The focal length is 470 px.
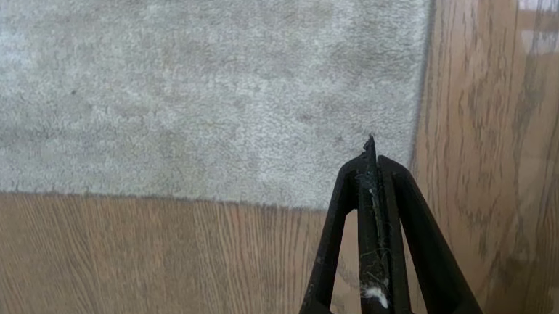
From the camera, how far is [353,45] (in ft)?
1.40

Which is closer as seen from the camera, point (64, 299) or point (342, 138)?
point (342, 138)

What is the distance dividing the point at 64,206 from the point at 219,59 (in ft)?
0.83

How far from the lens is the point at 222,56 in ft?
1.49

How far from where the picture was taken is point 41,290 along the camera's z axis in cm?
59.7

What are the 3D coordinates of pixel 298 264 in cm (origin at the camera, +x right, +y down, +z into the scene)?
(2.2, 12.4, 53.3)

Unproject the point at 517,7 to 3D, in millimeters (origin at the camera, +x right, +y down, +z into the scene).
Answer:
(214, -135, 411)

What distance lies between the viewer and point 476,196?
18.70 inches

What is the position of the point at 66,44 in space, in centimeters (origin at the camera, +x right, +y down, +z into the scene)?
(-19.8, -10.4, 47.6)

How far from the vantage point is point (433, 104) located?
0.45 meters

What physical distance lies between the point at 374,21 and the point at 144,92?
0.23 meters

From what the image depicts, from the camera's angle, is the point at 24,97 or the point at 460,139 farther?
the point at 24,97

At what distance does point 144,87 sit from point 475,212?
360 millimetres

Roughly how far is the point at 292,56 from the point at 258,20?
0.04 m

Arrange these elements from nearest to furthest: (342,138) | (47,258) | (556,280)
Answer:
1. (342,138)
2. (556,280)
3. (47,258)

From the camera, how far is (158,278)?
1.851 feet

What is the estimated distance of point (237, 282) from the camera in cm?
55.2

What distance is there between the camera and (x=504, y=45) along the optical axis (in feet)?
1.39

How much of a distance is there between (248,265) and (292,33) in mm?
264

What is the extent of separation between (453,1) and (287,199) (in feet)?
0.79

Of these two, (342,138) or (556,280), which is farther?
(556,280)

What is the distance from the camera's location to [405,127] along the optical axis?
17.64 inches

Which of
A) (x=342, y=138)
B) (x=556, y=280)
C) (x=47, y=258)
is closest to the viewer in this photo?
(x=342, y=138)
